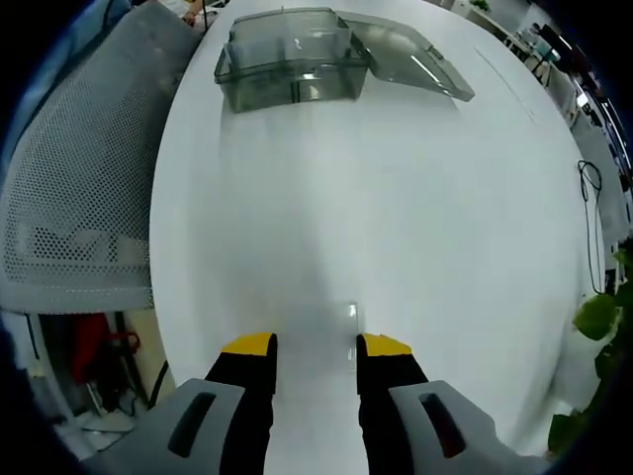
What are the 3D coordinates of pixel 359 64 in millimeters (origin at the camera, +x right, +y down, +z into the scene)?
(29, -124, 105)

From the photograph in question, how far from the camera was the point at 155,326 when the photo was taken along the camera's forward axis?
0.389 ft

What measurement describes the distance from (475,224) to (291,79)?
0.18 m

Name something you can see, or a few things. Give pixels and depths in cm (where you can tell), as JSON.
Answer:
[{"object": "box", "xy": [292, 64], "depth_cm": 10.1}, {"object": "faint clear divider", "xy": [316, 322]}, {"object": "mesh chair", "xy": [79, 178]}]

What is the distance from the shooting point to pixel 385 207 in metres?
0.13

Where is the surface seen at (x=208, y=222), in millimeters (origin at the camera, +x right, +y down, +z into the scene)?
(-75, -14, 131)

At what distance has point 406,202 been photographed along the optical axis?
135 mm

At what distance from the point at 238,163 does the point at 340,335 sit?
0.14 m

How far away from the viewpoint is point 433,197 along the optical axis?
0.447ft

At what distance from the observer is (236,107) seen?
0.442ft

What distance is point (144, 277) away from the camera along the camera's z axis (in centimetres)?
12.7

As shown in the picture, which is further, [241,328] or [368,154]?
[368,154]

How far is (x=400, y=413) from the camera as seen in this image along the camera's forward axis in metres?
0.04

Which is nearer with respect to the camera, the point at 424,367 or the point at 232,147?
the point at 424,367

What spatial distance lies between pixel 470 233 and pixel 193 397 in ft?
0.63

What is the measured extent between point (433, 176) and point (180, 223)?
0.640 feet

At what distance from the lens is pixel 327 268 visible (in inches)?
5.00

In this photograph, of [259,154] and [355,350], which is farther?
[259,154]
